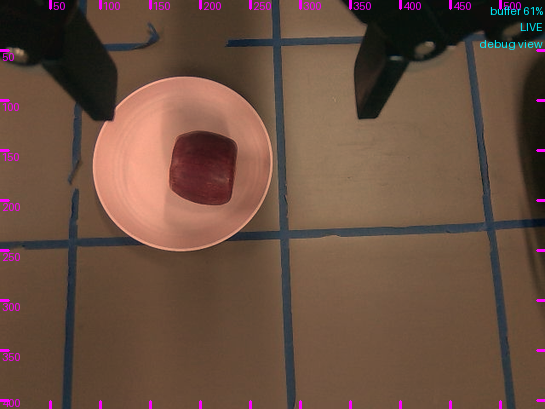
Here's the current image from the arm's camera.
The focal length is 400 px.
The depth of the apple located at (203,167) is 38.4 cm.
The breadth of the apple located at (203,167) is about 6.3 cm.
